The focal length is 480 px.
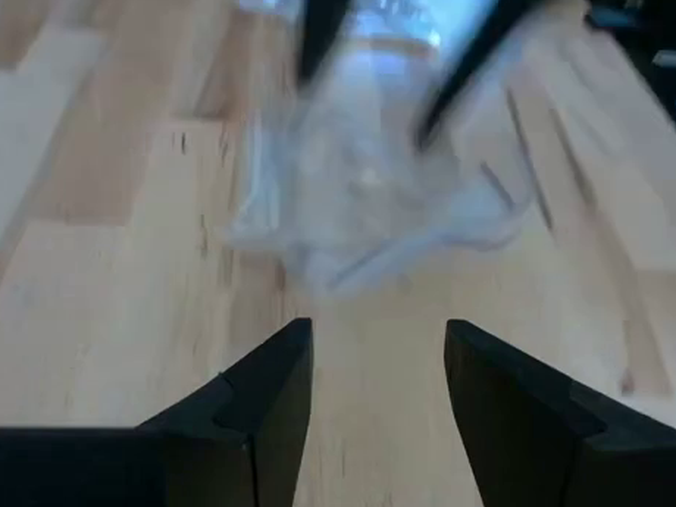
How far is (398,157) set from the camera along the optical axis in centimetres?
28.4

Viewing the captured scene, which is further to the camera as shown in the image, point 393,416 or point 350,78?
point 350,78

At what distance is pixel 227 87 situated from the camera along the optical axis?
300 mm

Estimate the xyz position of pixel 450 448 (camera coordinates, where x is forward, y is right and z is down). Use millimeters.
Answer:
(185, 44, 77)

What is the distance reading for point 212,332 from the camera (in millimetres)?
199

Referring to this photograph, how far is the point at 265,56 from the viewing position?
326 mm

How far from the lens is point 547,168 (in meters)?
0.301

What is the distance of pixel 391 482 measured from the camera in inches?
6.86

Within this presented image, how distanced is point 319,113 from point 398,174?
66mm

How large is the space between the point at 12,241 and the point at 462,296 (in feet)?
0.681

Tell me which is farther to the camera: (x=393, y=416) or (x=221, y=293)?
(x=221, y=293)

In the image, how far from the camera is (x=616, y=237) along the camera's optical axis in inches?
10.69

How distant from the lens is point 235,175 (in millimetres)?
255

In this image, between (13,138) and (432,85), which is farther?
(432,85)

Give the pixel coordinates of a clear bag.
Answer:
(363, 212)

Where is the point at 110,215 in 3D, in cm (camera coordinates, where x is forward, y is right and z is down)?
(22.7, -10.9, -1.8)

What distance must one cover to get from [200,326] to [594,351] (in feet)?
0.592

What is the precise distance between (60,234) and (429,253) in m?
0.176
